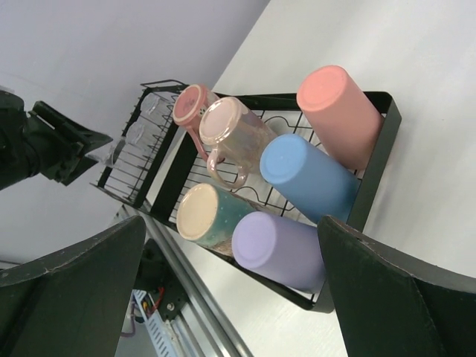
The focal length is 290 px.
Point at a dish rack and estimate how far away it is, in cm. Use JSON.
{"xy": [278, 109], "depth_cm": 53.9}
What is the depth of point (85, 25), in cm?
60.7
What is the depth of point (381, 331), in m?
0.086
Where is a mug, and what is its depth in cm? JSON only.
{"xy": [236, 135], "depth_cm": 42.8}
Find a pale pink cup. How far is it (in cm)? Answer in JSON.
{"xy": [344, 119], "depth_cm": 32.1}
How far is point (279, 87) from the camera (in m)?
0.596
